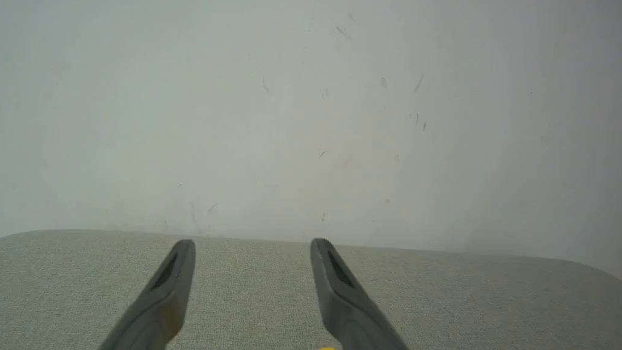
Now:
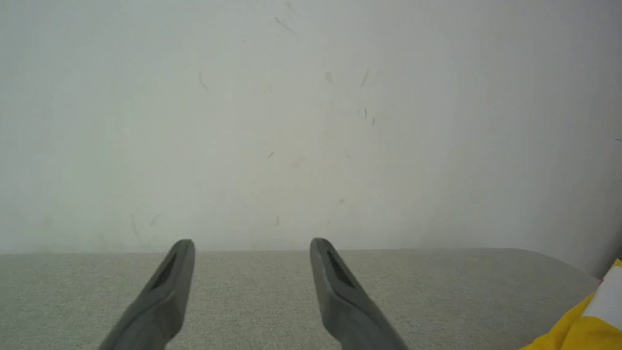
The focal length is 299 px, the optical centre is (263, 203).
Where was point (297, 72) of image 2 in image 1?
[352, 77]
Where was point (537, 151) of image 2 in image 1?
[592, 164]
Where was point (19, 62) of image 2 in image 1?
[107, 63]
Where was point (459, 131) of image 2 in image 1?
[511, 140]
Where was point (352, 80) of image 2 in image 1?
[405, 87]
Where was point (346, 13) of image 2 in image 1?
[404, 23]
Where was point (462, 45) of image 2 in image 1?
[519, 55]
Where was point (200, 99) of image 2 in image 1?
[261, 100]
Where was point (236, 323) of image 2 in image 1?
[294, 298]
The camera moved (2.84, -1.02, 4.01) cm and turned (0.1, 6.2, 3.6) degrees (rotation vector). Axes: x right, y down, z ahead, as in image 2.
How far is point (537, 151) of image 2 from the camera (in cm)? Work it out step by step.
In image 1: (592, 164)
Lens distortion: too large to triangulate
Depth by eye ≈ 57.6 cm
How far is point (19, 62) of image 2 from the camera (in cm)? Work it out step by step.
In image 1: (107, 63)
Lens distortion: too large to triangulate
Depth by eye ≈ 41.6 cm
